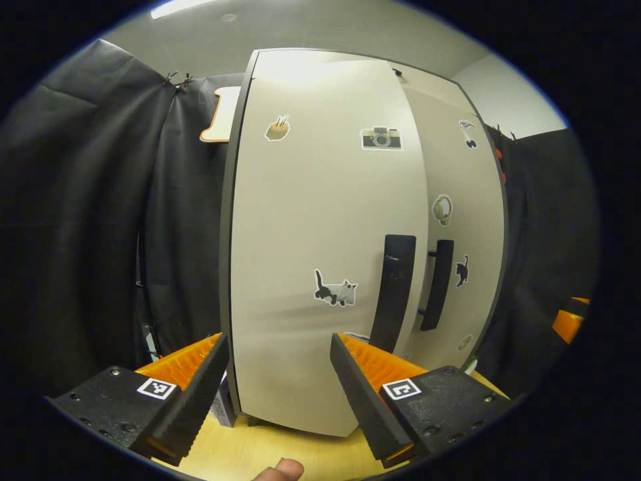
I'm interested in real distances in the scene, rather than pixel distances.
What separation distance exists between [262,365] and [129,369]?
1.980 ft

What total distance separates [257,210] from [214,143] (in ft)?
1.74

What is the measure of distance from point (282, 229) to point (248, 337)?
18.2 centimetres

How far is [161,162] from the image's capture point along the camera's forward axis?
1.749ft

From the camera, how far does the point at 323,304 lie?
0.807ft

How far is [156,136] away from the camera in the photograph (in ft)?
1.64

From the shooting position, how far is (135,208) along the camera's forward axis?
1.528ft

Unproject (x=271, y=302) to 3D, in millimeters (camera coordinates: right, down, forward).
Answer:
(-61, 91, 258)

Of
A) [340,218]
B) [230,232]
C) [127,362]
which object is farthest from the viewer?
[127,362]

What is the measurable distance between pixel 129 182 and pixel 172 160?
184 mm

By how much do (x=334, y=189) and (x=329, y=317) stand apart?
172mm

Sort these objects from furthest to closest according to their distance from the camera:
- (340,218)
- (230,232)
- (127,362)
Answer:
1. (127,362)
2. (230,232)
3. (340,218)

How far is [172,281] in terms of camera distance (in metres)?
0.57

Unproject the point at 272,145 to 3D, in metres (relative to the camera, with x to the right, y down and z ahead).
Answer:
(-0.059, -0.144, 0.255)

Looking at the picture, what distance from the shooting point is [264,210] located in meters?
0.26

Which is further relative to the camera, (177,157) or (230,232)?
(177,157)

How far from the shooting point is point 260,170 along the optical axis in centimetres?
25.8

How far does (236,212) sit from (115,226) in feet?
1.57

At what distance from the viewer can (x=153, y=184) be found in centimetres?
52.7

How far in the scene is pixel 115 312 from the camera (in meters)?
0.38

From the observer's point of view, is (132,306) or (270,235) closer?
(270,235)

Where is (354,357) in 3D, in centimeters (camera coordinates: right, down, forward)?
(2.4, 7.9, 11.0)

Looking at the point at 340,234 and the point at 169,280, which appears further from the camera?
the point at 169,280
